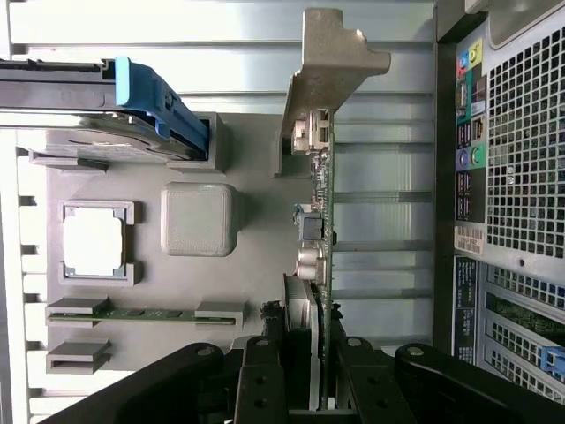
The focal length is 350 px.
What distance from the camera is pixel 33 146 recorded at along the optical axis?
0.628 feet

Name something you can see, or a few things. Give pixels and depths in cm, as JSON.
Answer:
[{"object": "long silver metal bracket", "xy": [335, 71], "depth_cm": 9.6}]

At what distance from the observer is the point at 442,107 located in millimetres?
259

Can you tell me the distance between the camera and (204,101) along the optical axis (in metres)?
0.275

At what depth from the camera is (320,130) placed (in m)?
0.125

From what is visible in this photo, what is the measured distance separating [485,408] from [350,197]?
8.12 inches

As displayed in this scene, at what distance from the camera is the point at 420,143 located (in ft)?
0.903

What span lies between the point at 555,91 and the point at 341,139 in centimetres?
13.7

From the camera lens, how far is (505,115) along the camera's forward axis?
20.7cm

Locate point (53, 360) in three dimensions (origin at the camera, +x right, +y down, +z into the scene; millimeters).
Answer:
(-169, 107, 255)

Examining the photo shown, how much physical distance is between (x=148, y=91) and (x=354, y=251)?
20.4cm

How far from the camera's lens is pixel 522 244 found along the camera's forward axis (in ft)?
0.636

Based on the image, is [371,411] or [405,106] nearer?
[371,411]

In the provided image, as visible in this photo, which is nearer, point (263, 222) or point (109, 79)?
point (109, 79)

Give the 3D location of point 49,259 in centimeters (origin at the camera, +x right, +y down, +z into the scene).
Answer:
(-18.3, 3.4, 27.2)

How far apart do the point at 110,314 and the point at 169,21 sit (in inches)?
9.07

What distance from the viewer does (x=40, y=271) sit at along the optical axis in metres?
0.283

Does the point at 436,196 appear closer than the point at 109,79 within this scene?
No
